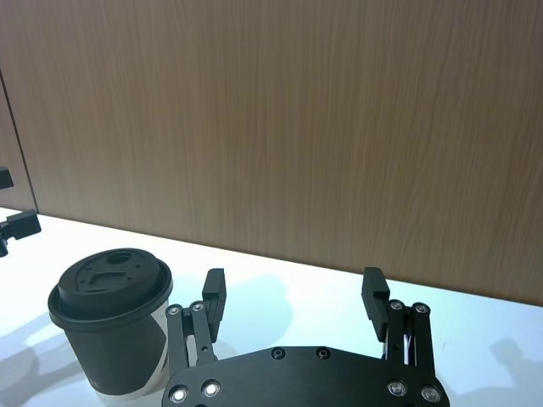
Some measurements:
### How far from the camera would you say the point at (12, 291) is?
Options: 9 cm | 41 cm | 19 cm | 90 cm
41 cm

### If I'm looking through this camera, how far away is the point at (194, 222)?
Options: 51 cm | 167 cm | 92 cm
51 cm

### Determine whether the point at (303, 362) is located at a distance greater than 5 cm from the camera.
Options: No | Yes
Yes

### I want to know how far the point at (434, 322) is from the point at (296, 343).
Options: 32 cm | 67 cm | 138 cm | 16 cm
16 cm

